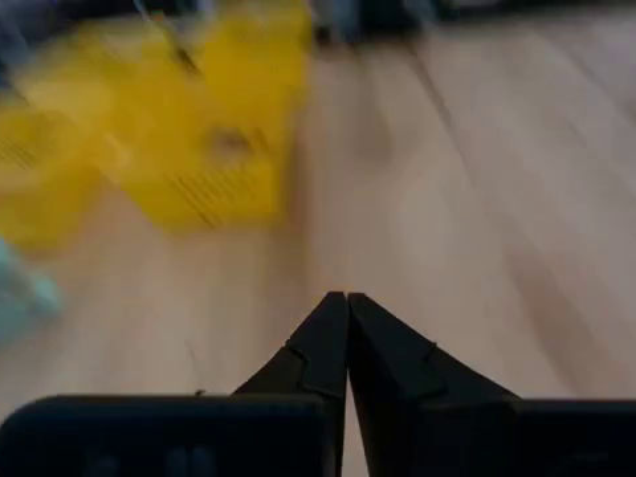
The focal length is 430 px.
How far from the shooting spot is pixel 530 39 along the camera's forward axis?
0.48m

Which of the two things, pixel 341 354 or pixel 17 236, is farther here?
pixel 17 236

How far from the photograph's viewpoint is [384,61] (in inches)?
19.07

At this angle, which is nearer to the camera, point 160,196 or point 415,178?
point 160,196

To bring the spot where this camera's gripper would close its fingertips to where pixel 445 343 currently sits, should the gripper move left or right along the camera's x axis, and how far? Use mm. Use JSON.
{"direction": "right", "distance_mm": 54}

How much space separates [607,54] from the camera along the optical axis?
429 millimetres

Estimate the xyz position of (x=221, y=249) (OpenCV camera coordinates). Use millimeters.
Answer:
(-63, 8, 283)

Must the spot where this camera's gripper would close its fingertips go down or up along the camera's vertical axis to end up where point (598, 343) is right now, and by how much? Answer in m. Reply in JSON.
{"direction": "down", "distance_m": 0.030}

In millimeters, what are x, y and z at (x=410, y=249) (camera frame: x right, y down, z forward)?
(56, 7, 262)

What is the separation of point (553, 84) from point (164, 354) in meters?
0.40

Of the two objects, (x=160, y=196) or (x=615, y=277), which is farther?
(x=160, y=196)

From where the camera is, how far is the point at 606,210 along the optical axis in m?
0.27

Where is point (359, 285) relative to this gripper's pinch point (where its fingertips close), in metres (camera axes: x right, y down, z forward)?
(0.015, 0.007, 0.137)

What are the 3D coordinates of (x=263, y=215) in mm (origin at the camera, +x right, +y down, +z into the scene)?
(-37, -16, 289)

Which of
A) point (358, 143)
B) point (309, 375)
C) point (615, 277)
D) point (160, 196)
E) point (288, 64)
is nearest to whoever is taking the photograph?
point (309, 375)

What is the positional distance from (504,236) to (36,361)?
278mm

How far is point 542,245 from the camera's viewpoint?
0.25 metres

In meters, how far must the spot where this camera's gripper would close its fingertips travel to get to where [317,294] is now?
0.14

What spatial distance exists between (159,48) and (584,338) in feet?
1.50

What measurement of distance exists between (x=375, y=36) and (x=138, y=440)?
1.862 ft

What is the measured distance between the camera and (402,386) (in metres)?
0.06

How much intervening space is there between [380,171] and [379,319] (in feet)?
0.83

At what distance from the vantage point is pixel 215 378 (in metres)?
0.21

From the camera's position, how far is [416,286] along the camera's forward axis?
240mm

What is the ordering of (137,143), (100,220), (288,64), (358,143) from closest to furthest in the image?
1. (137,143)
2. (100,220)
3. (358,143)
4. (288,64)

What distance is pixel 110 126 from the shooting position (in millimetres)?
364

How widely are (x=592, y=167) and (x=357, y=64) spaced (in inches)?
11.22
